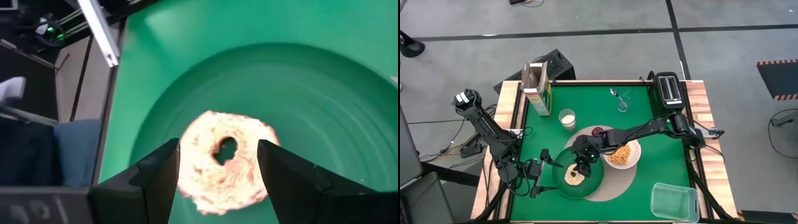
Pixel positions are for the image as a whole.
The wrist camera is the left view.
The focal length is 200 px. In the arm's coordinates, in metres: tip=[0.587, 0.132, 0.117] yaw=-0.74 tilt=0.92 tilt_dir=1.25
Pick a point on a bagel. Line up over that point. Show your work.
Bagel: at (224, 163)
Going straight down, the gripper lands at: (254, 169)
Error right in the picture ≈ -0.025 m
Error up in the picture ≈ 0.008 m
Picture right, in the arm's axes = (cos(yaw), sin(yaw)) = (cos(-0.74), sin(-0.74)) = (0.738, -0.674)
Picture up, in the arm's axes = (-sin(yaw), cos(yaw)) = (0.674, 0.738)
Move = error right × picture right + error up × picture up = -0.025 × (0.738, -0.674) + 0.008 × (0.674, 0.738) = (-0.013, 0.023) m
Target = tip + move = (0.587, 0.132) + (-0.013, 0.023) = (0.574, 0.155) m
Distance to move = √((-0.013)² + 0.023²) = 0.026 m
Lined up to begin with (within 0.02 m)? 0.026 ≥ 0.02, so no
